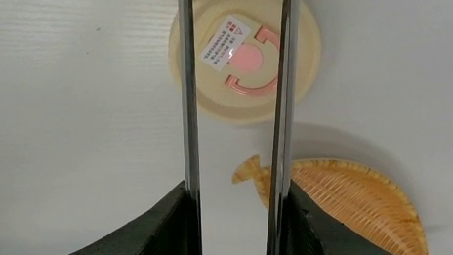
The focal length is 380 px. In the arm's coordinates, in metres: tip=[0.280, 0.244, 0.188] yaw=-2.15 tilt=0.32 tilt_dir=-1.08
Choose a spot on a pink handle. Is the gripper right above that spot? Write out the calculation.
Pink handle: pixel (267, 35)
Spot straight below the gripper: (205, 41)
Gap right in the image ~ 0.045 m
Gap up in the image ~ 0.003 m
Image right, in the arm's axes = (cos(yaw), sin(yaw)) = (cos(-2.15), sin(-2.15)) = (-0.547, -0.837)
Image up, in the arm's axes = (-sin(yaw), cos(yaw)) = (0.837, -0.547)
Move = gap right * image right + gap up * image up = 0.045 * (-0.547, -0.837) + 0.003 * (0.837, -0.547) = (-0.022, -0.039) m
Goal = tip + move = (0.280, 0.244) + (-0.022, -0.039) = (0.258, 0.205) m
Distance to move = sqrt((-0.022)**2 + (-0.039)**2) = 0.045 m
Lined up (within 0.02 m)? 0.045 >= 0.02, so no
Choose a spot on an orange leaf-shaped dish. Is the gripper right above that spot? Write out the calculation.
Orange leaf-shaped dish: pixel (354, 198)
Spot straight below the gripper: (205, 41)
Gap right in the image ~ 0.148 m
Gap up in the image ~ -0.178 m
Image right, in the arm's axes = (cos(yaw), sin(yaw)) = (cos(-2.15), sin(-2.15)) = (-0.547, -0.837)
Image up, in the arm's axes = (-sin(yaw), cos(yaw)) = (0.837, -0.547)
Move = gap right * image right + gap up * image up = 0.148 * (-0.547, -0.837) + (-0.178) * (0.837, -0.547) = (-0.230, -0.027) m
Goal = tip + move = (0.280, 0.244) + (-0.230, -0.027) = (0.050, 0.217) m
Distance to move = sqrt((-0.230)**2 + (-0.027)**2) = 0.232 m
Lined up (within 0.02 m)? 0.232 >= 0.02, so no
